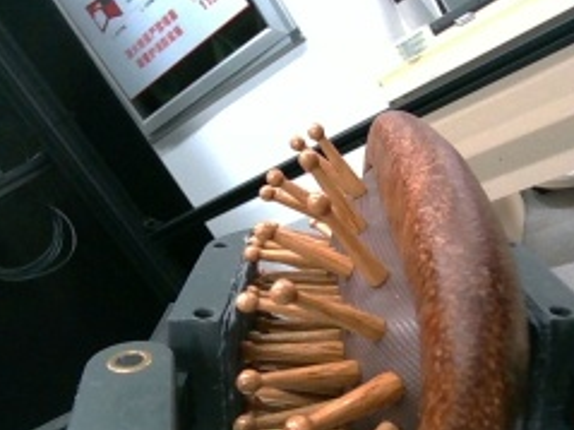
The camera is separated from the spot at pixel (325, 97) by 131 cm.
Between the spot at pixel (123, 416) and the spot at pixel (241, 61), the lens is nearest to the spot at pixel (123, 416).
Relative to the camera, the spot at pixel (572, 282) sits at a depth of 135 cm.
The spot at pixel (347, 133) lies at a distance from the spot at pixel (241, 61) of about 48 cm.
